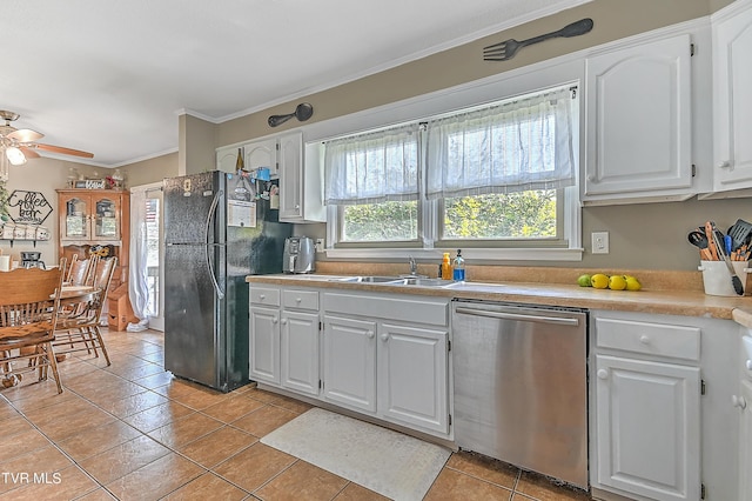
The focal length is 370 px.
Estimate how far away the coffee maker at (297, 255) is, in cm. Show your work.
Opposite edges: (299, 237), (299, 273)
Actual span ≈ 30.7 cm
Apparent span = 273 − 237 = 36 px
Depth = focal length × actual span / apparent span = 370 × 30.7 / 36 = 315.5 cm
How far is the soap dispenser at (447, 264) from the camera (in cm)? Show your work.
Opposite edges: (446, 252), (446, 280)
Actual span ≈ 19.0 cm
Apparent span = 280 − 252 = 28 px
Depth = focal length × actual span / apparent span = 370 × 19.0 / 28 = 251.1 cm
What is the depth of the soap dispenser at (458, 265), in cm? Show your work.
Opposite edges: (459, 249), (459, 281)
Actual span ≈ 21.7 cm
Apparent span = 281 − 249 = 32 px
Depth = focal length × actual span / apparent span = 370 × 21.7 / 32 = 250.9 cm
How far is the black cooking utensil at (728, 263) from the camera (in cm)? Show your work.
Opposite edges: (718, 230), (738, 295)
Actual span ≈ 30.3 cm
Apparent span = √((738 − 718)² + (295 − 230)²) = 68 px
Depth = focal length × actual span / apparent span = 370 × 30.3 / 68 = 164.9 cm
